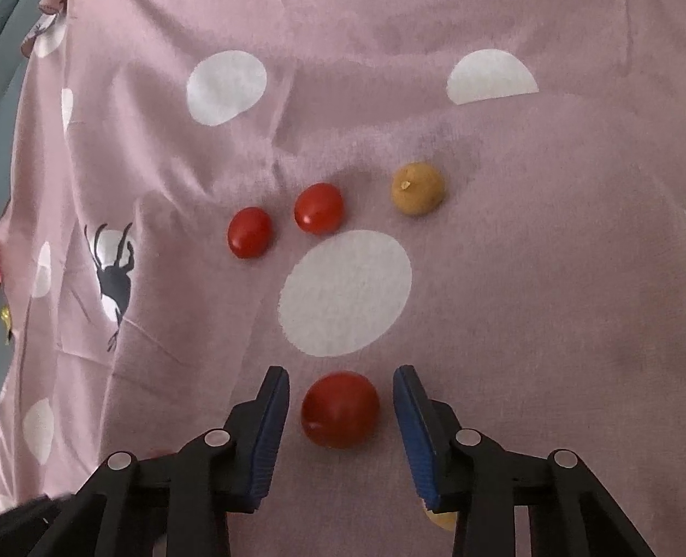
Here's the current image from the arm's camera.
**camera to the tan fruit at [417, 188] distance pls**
Measured from the camera, the tan fruit at [417, 188] is 15.5 cm away.

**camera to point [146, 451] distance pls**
Measured from the camera, point [146, 451] is 13.4 cm away.

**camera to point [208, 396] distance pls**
Measured from the camera, point [208, 396] is 15.5 cm away.

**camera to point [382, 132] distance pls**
Measured from the camera, point [382, 132] is 17.3 cm away.

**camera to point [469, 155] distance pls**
Measured from the camera, point [469, 155] is 16.3 cm away.

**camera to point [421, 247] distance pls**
Measured from the camera, point [421, 247] is 15.9 cm away.

